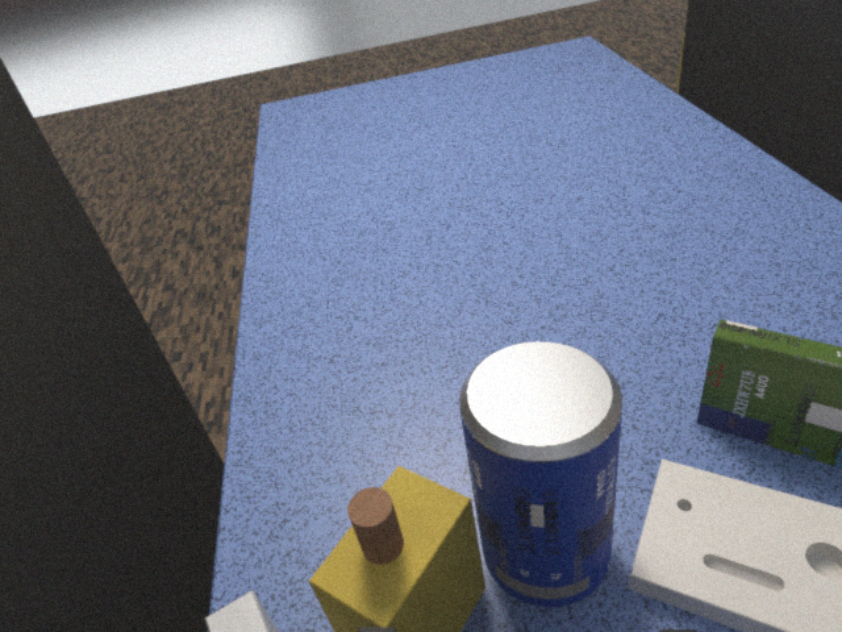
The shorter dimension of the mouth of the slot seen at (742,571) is 0.8 cm.
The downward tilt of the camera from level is 38°.
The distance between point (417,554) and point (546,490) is 5.9 cm.
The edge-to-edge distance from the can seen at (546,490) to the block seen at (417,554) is 0.5 cm.
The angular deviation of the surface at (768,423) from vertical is 0°.
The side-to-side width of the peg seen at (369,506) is 1.8 cm.
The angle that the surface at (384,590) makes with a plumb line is 90°.
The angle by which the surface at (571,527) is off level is 90°.
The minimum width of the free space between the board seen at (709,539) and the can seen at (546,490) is 1.1 cm.
